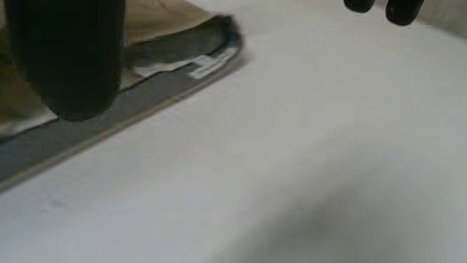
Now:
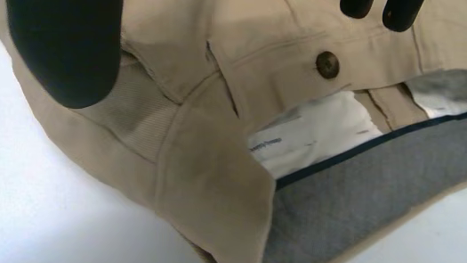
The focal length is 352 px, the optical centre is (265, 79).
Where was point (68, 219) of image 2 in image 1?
out of view
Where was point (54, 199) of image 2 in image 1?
out of view
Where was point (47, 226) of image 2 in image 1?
out of view
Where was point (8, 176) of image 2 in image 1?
out of view
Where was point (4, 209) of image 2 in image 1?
out of view
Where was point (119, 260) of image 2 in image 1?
out of view
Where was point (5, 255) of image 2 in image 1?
out of view
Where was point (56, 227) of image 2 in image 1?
out of view
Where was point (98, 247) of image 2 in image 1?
out of view
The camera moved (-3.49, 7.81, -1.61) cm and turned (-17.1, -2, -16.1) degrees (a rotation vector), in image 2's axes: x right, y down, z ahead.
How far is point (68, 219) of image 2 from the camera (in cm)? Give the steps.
Match in image 1: out of view, so can't triangulate
Estimated depth ≈ 14.9 cm
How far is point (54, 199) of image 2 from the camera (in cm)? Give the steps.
Match in image 1: out of view, so can't triangulate
Estimated depth ≈ 15.2 cm
